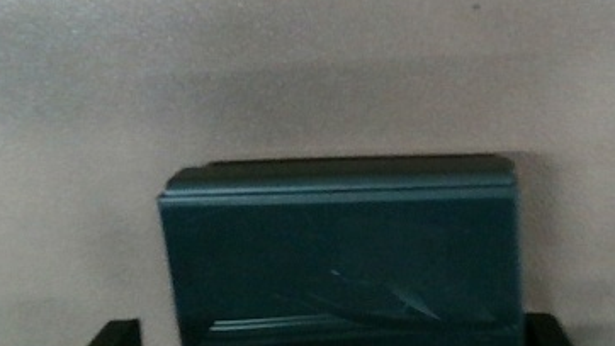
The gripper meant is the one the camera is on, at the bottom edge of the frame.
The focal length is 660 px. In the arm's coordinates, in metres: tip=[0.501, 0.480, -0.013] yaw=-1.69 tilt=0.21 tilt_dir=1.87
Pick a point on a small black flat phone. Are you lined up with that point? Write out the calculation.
Small black flat phone: pixel (347, 311)
Where the gripper would land: (332, 331)
Gap right in the picture ~ 0.011 m
Gap up in the picture ~ 0.025 m
Picture right, in the arm's axes = (cos(yaw), sin(yaw)) = (cos(-1.69), sin(-1.69)) = (-0.119, -0.993)
Picture up, in the arm's axes = (-sin(yaw), cos(yaw)) = (0.993, -0.119)
Move = gap right * picture right + gap up * picture up = 0.011 * (-0.119, -0.993) + 0.025 * (0.993, -0.119) = (0.024, -0.014) m
New position = tip + move = (0.501, 0.480) + (0.024, -0.014) = (0.525, 0.466) m
Distance to move = sqrt(0.024**2 + (-0.014)**2) = 0.028 m
Lined up (within 0.02 m)? 0.028 >= 0.02, so no
